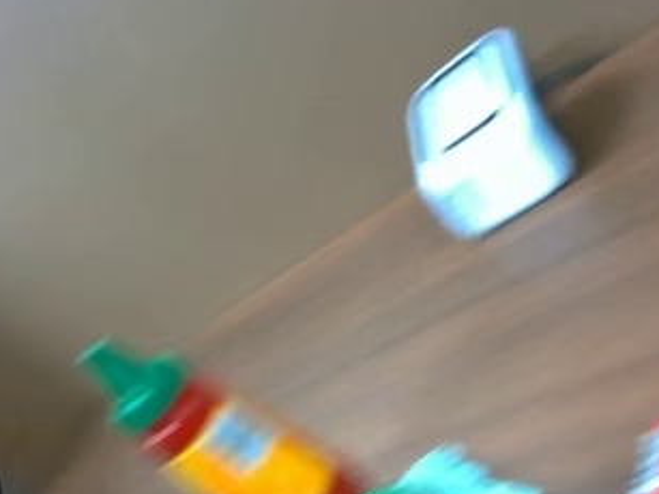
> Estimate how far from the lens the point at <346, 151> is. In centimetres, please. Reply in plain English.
The camera is separated from the point at <346, 151> by 69.7 centimeters.
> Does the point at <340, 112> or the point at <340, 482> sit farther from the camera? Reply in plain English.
Depth comparison of the point at <340, 112> and the point at <340, 482>: the farther is the point at <340, 112>.
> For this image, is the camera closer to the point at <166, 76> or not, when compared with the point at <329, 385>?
No
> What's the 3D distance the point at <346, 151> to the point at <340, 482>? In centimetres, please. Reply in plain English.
The vector from the point at <346, 151> to the point at <340, 482> has a length of 39.1 centimeters.
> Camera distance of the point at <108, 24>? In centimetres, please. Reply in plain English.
The range from the camera to the point at <108, 24> is 67.1 centimeters.
